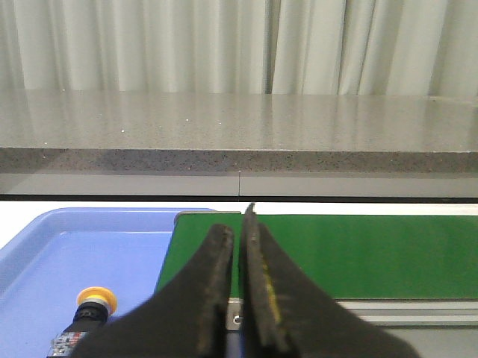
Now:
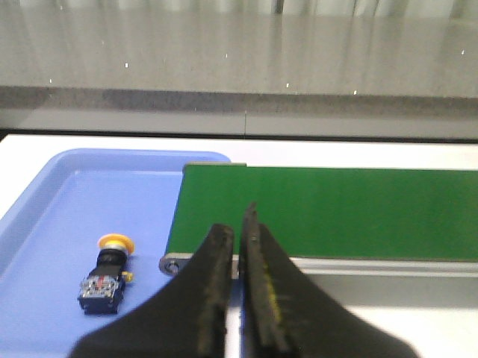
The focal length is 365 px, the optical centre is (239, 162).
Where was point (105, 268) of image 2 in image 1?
[83, 323]
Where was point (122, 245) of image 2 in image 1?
[104, 299]
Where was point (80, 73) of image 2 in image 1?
[75, 137]
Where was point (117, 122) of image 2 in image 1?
[109, 184]
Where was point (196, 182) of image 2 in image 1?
[188, 230]
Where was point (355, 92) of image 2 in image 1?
[346, 150]
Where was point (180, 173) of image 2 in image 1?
[170, 229]
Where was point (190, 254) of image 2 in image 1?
hidden
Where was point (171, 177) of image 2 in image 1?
[160, 237]
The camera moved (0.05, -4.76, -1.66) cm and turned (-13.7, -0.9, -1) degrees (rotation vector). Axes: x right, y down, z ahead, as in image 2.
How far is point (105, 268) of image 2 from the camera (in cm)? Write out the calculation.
In image 1: (83, 323)
Lens distortion: small
Corrected for the turn = (83, 323) rotated by (13.7, 0.9, 1) degrees = (98, 224)
Shift in y = 224 − 268 = -44 px
Pixels from centre = 224 − 162 = 62 px
Depth = (focal length × move down − pixels from centre × move ahead) / shift = (365 × (-4.76) − 62 × (-1.66)) / (-44) = (-1737.4 − (-102.92)) / (-44) = -1634.48 / (-44) = 37.1 cm
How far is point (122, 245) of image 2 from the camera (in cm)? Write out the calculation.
In image 1: (104, 299)
Lens distortion: small
Corrected for the turn = (104, 299) rotated by (13.7, 0.9, 1) degrees = (116, 203)
Shift in y = 203 − 245 = -42 px
Pixels from centre = 203 − 162 = 41 px
Depth = (focal length × move down − pixels from centre × move ahead) / shift = (365 × (-4.76) − 41 × (-1.66)) / (-42) = (-1737.4 − (-68.06)) / (-42) = -1669.34 / (-42) = 39.7 cm
